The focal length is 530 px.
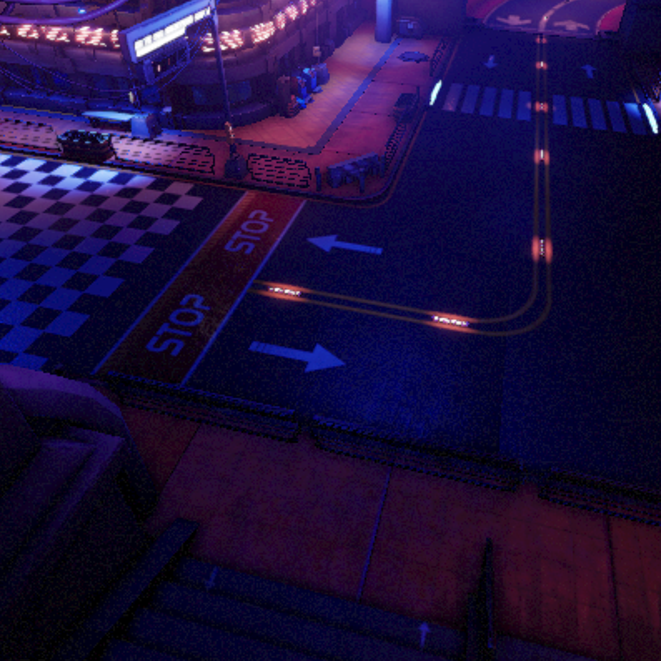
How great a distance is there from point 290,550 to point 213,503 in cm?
210

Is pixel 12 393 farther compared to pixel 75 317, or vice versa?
pixel 75 317

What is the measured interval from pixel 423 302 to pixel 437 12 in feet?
102

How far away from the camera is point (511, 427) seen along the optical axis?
14.1 metres

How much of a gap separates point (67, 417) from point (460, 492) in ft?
27.4

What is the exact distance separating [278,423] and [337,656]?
18.0 ft

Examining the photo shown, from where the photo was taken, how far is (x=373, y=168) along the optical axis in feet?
75.4

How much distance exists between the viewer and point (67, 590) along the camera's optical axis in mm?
9567

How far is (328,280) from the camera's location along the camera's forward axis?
729 inches

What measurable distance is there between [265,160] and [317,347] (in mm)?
9926

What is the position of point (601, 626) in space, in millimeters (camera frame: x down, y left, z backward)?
(5704, -5345, -10668)

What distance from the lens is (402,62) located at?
34.0 metres

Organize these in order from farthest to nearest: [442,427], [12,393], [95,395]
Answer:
1. [442,427]
2. [95,395]
3. [12,393]

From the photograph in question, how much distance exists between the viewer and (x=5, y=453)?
8.17 metres

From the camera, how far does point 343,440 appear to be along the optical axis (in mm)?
13243

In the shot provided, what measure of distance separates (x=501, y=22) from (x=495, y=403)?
134 ft

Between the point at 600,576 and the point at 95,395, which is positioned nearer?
the point at 95,395

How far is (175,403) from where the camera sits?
14271mm

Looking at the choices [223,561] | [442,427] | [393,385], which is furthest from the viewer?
[393,385]

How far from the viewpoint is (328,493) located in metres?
12.9

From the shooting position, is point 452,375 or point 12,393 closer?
point 12,393

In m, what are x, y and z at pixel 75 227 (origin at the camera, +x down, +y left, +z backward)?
(-4.10, 9.61, -21.26)

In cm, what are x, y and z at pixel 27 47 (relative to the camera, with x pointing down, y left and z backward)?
(-1398, 1470, -2632)
